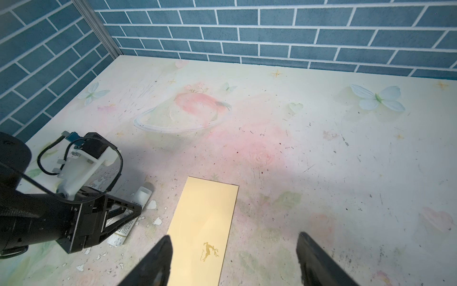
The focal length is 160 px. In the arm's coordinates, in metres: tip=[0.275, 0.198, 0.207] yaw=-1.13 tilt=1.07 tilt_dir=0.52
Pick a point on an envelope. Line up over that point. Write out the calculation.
Envelope: at (205, 227)
Spot straight below the gripper: (250, 258)
Error right in the image ≈ -0.076 m
Error up in the image ≈ 0.043 m
Image right, in the arm's axes = (cos(yaw), sin(yaw)) = (cos(-1.13), sin(-1.13)) = (0.427, -0.904)
Image up, in the arm's axes = (-sin(yaw), cos(yaw)) = (0.904, 0.427)
Move = error right · image right + error up · image up = -0.076 · (0.427, -0.904) + 0.043 · (0.904, 0.427) = (0.006, 0.087) m
Goal = tip + move = (0.275, 0.198) + (0.006, 0.087) = (0.281, 0.285) m
Length of the move = √(0.006² + 0.087²) = 0.087 m
Already lined up (within 0.02 m)? 0.087 ≥ 0.02, so no
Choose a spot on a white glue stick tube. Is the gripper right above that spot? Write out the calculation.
White glue stick tube: at (142, 195)
Spot straight below the gripper: (250, 258)
Error right in the image ≈ -0.214 m
Error up in the image ≈ 0.104 m
Image right, in the arm's axes = (cos(yaw), sin(yaw)) = (cos(-1.13), sin(-1.13)) = (0.427, -0.904)
Image up, in the arm's axes = (-sin(yaw), cos(yaw)) = (0.904, 0.427)
Move = error right · image right + error up · image up = -0.214 · (0.427, -0.904) + 0.104 · (0.904, 0.427) = (0.003, 0.238) m
Goal = tip + move = (0.275, 0.198) + (0.003, 0.238) = (0.278, 0.436) m
Length of the move = √(0.003² + 0.238²) = 0.238 m
Lined up (within 0.02 m)? 0.238 ≥ 0.02, so no
